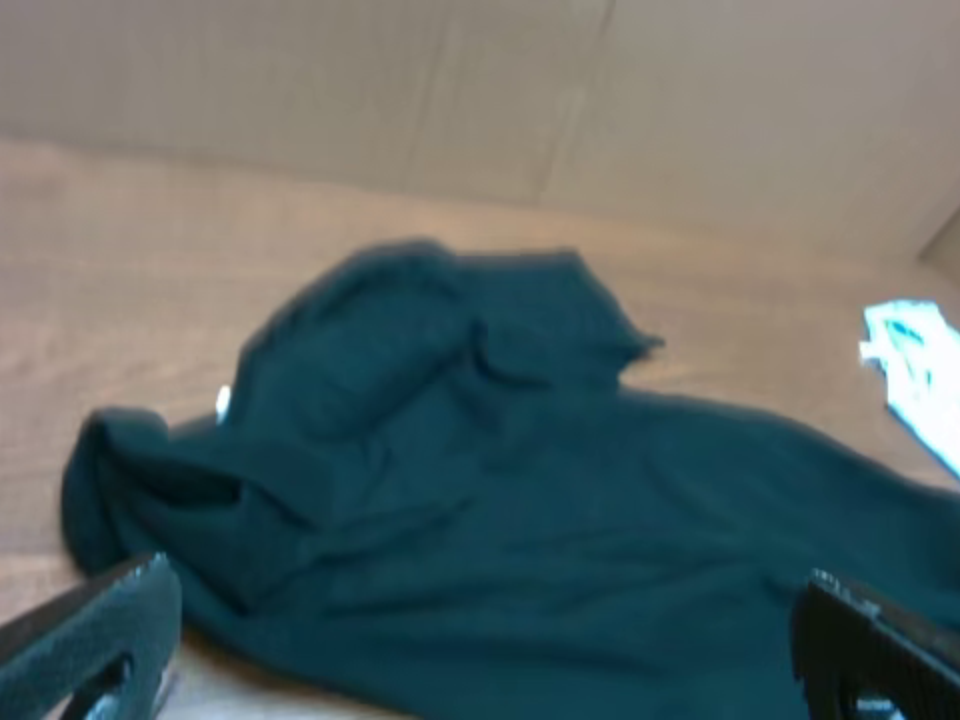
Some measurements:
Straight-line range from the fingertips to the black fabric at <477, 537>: 28 centimeters.
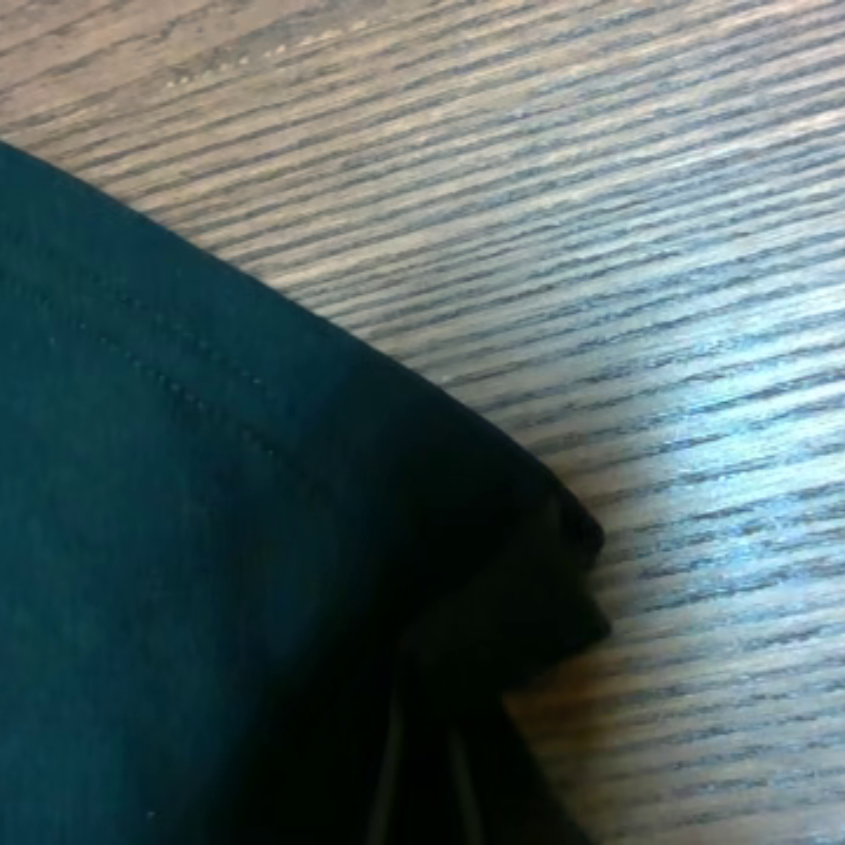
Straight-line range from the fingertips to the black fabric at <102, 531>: 5 centimeters.
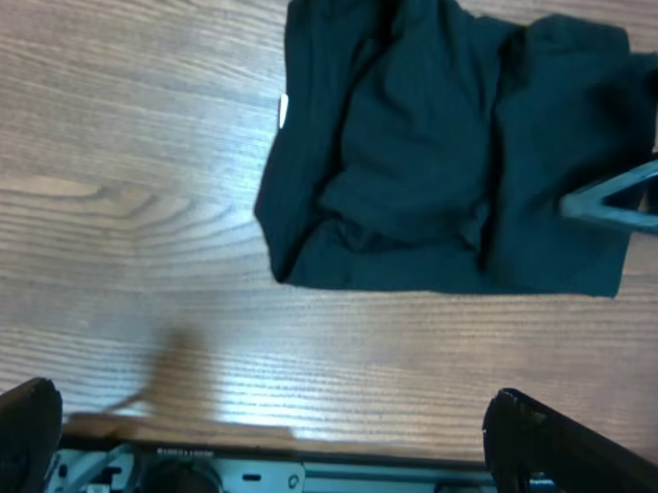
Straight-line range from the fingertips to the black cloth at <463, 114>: 34 centimeters.
